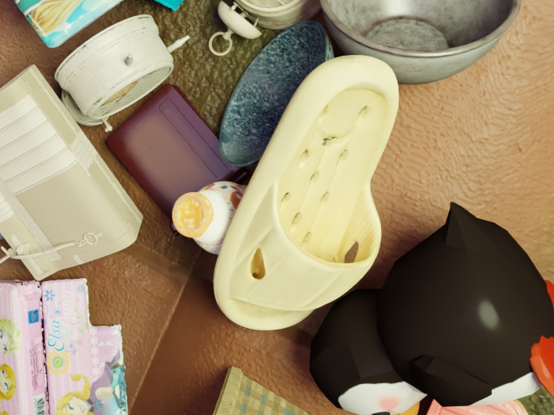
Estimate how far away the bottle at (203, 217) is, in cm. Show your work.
Edge pixels: (235, 182), (205, 251)
True size across the line of sight ≈ 6.3 cm
Apparent size = √((235 − 205)² + (251 − 182)²) = 75 px
Focal length ≈ 730 px
Distance from the camera = focal length × true size / apparent size = 730 × 6.3 / 75 = 61.3 cm
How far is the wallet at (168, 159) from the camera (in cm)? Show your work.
Edge pixels: (162, 85), (244, 183)
True size across the line of sight ≈ 11.9 cm
Apparent size = √((244 − 162)² + (183 − 85)²) = 128 px
Distance from the camera = focal length × true size / apparent size = 730 × 11.9 / 128 = 67.9 cm
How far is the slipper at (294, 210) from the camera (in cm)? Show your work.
Edge pixels: (385, 63), (257, 331)
True size across the line of sight ≈ 22.4 cm
Apparent size = √((385 − 257)² + (331 − 63)²) = 297 px
Distance from the camera = focal length × true size / apparent size = 730 × 22.4 / 297 = 55.1 cm
